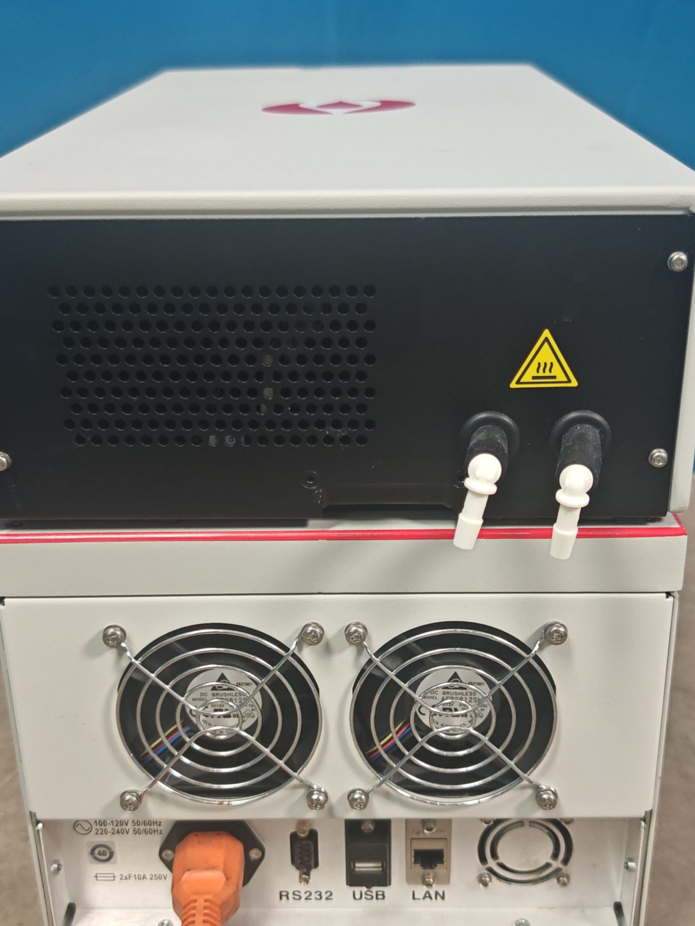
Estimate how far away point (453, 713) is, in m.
0.422
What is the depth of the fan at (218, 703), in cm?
43.9
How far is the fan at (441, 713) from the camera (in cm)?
43.6
